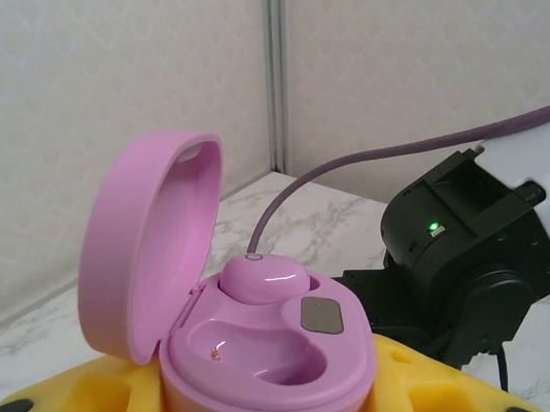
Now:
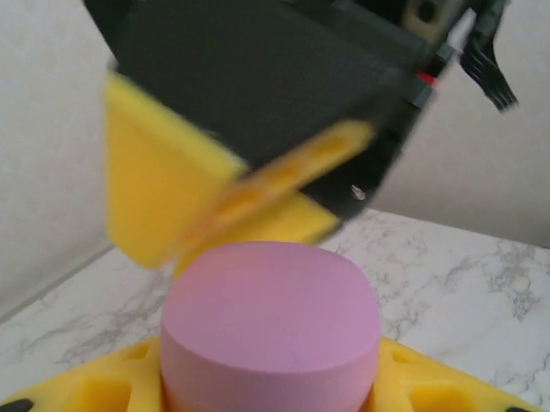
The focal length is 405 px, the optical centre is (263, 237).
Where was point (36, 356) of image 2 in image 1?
hidden
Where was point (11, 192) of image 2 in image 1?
[86, 172]
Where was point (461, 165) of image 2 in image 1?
hidden
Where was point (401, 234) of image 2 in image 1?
hidden
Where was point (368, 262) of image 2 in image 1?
hidden
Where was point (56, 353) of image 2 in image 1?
hidden
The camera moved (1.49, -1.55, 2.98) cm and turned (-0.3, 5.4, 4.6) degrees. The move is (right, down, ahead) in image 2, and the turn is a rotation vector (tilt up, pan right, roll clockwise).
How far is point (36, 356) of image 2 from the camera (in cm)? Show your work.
Same point in image 1: hidden, so can't triangulate
Depth ~ 50.3 cm
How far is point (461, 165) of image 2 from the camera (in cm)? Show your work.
Same point in image 1: hidden, so can't triangulate
Depth ~ 69.1 cm
